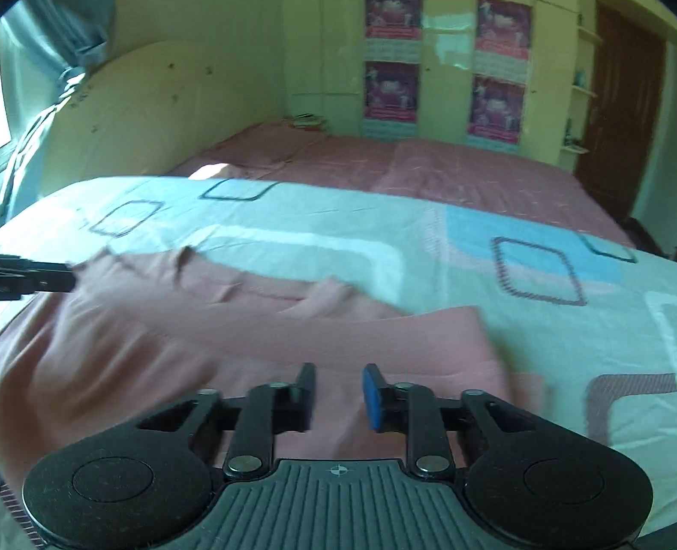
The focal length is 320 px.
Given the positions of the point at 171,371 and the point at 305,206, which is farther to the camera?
the point at 305,206

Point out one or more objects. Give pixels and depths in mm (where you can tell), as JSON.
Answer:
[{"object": "pink cover", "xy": [425, 169], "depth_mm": 1149}, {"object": "dark door", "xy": [618, 105]}]

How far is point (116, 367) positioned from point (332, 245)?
235mm

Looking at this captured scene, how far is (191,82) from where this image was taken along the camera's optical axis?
1.172 meters

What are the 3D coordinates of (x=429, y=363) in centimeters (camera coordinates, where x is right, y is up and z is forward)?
(6.2, -6.0, 20.6)

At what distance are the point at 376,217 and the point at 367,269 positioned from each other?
104 millimetres

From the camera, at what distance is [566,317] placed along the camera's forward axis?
0.811ft

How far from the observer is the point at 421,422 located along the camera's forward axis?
0.071 metres

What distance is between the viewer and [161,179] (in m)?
0.527

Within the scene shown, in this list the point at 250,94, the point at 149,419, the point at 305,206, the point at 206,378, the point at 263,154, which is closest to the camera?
the point at 149,419

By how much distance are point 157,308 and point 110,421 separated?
0.113 m

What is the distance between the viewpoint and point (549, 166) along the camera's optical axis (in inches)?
55.34

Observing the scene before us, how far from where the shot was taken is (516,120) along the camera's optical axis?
1773 millimetres

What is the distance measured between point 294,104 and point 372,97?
1.938 ft

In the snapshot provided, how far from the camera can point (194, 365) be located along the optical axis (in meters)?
0.195

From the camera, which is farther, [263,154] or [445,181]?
[263,154]

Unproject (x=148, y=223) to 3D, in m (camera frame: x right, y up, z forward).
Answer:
(-0.271, 0.078, 0.394)

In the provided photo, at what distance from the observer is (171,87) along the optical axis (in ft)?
3.508
